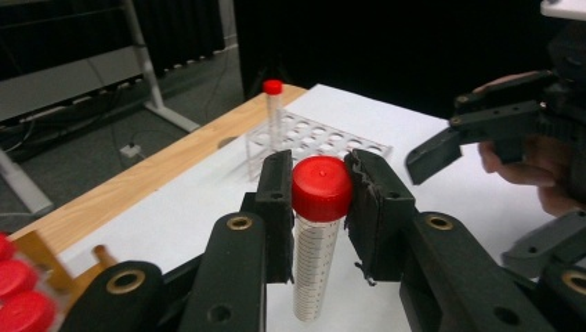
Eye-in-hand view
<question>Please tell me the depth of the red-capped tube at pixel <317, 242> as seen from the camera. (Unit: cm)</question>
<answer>around 9.7 cm</answer>
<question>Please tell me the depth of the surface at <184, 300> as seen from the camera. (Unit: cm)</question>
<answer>around 6.6 cm</answer>
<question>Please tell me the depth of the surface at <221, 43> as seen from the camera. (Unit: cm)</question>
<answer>around 251.1 cm</answer>
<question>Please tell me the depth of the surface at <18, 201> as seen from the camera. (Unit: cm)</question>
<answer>around 121.8 cm</answer>
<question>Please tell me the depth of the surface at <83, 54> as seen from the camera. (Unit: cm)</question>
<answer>around 169.3 cm</answer>
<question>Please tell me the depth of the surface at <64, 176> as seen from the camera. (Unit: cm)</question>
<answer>around 133.9 cm</answer>
